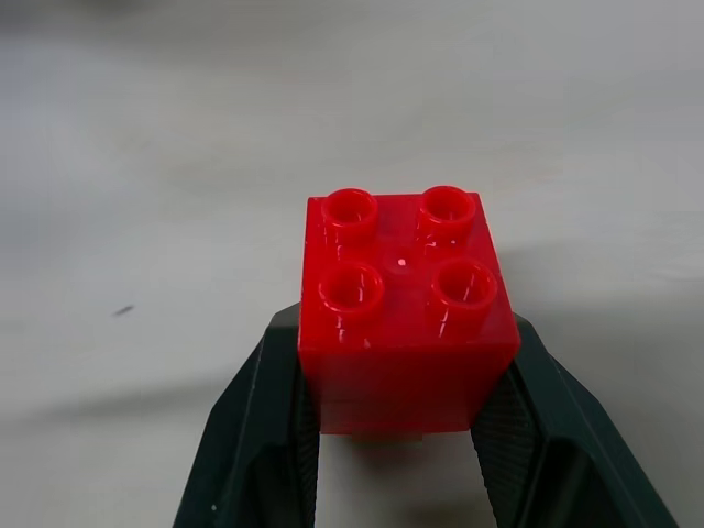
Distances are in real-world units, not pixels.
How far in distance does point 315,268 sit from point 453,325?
0.077 feet

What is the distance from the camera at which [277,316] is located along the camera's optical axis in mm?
80

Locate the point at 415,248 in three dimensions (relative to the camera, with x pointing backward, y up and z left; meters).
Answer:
(-0.072, 0.003, -0.011)

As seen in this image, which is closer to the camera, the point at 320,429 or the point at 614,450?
the point at 614,450

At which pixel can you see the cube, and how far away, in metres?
(405, 314), 0.064 metres

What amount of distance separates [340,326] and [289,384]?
0.011 m

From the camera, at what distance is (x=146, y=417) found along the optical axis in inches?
3.95

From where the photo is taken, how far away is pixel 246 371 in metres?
0.068

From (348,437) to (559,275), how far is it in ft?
0.206

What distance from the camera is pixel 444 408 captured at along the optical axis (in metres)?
0.074

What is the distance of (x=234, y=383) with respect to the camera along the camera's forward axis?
0.217ft

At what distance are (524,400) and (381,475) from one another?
0.109ft

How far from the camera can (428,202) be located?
0.074m

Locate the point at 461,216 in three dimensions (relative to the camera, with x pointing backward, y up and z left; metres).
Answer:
(-0.074, 0.008, -0.020)

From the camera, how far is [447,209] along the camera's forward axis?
0.075 meters

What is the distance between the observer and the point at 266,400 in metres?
0.061
